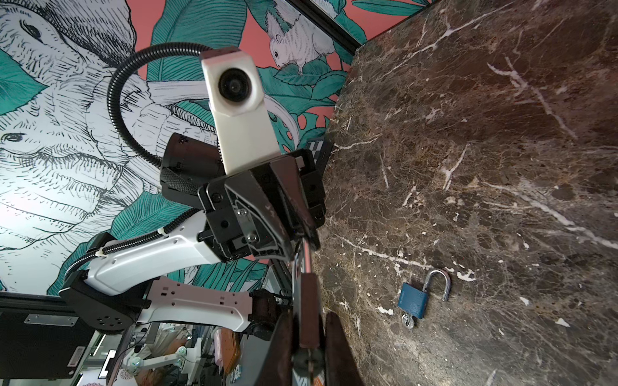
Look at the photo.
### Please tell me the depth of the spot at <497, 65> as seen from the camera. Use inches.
13.0 inches

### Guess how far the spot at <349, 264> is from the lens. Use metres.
0.463 metres

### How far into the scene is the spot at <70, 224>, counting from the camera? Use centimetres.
57.3 centimetres

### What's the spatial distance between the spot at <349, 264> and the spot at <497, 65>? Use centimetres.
39.6 centimetres

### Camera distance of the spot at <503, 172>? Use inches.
11.1 inches

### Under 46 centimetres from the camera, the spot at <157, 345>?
nope

